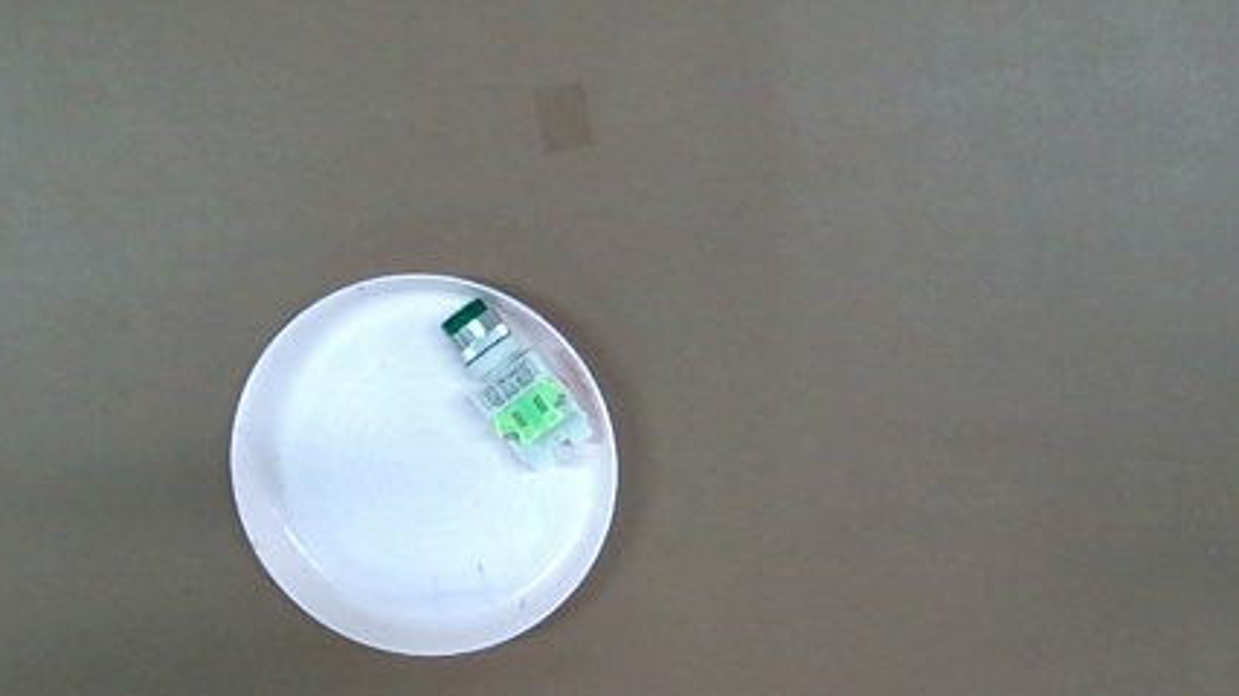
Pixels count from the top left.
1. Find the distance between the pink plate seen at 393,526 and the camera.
Approximately 22.1 in.
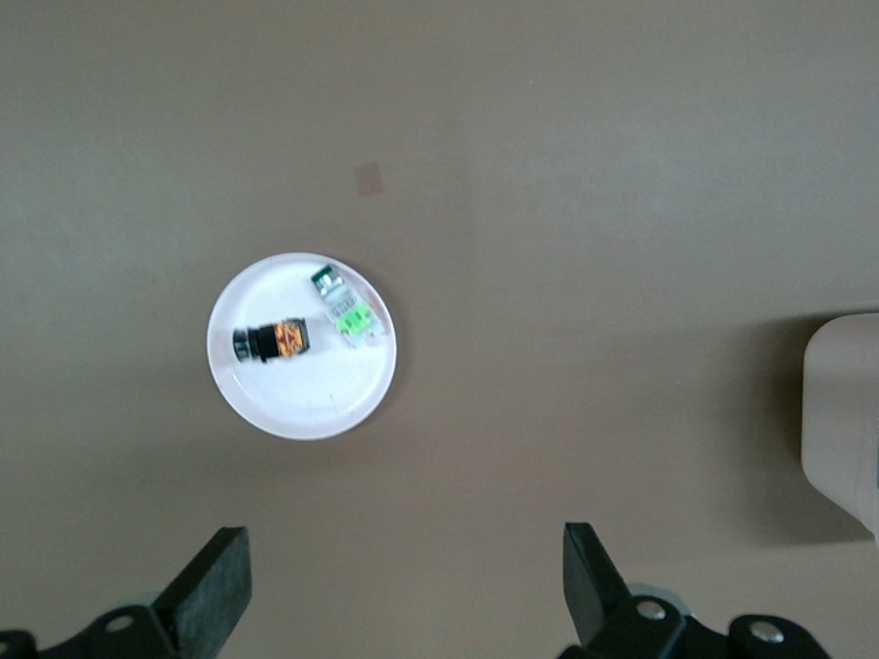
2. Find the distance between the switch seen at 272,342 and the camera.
Approximately 20.3 in.
